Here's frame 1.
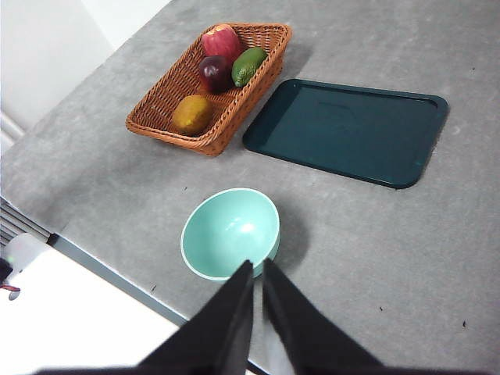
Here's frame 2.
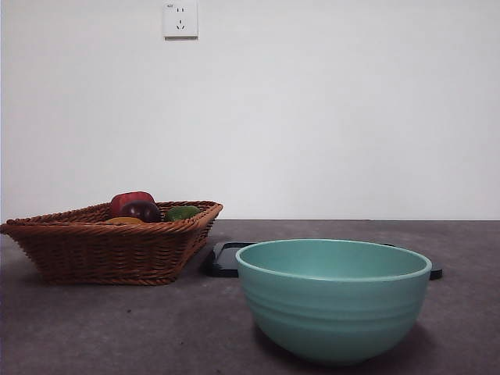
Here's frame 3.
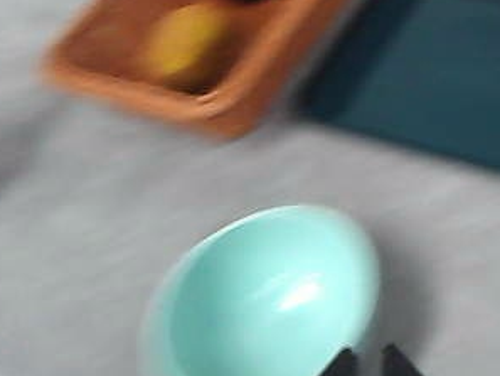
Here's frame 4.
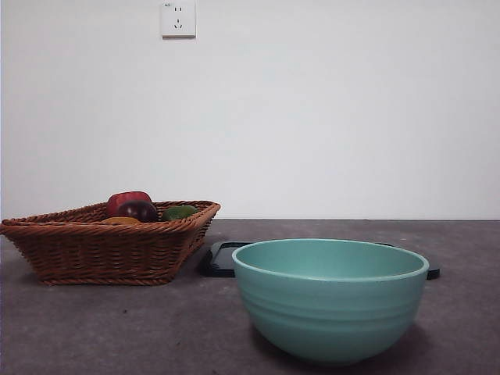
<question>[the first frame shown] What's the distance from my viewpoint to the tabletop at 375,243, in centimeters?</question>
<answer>about 40.1 cm</answer>
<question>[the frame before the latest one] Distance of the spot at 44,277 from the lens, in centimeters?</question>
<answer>about 55.7 cm</answer>
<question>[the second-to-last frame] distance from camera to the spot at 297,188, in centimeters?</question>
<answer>about 52.0 cm</answer>
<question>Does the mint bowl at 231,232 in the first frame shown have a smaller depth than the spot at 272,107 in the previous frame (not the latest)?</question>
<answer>yep</answer>
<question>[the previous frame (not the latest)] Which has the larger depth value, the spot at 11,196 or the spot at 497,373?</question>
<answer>the spot at 11,196</answer>
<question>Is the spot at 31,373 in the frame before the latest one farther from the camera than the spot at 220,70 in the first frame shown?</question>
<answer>nope</answer>
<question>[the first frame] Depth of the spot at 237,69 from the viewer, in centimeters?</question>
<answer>about 58.9 cm</answer>
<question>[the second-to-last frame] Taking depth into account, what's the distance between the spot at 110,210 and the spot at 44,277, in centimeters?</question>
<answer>about 6.4 cm</answer>
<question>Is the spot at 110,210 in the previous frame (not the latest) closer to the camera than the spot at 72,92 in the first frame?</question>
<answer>yep</answer>
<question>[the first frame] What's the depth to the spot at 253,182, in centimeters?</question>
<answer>about 50.8 cm</answer>
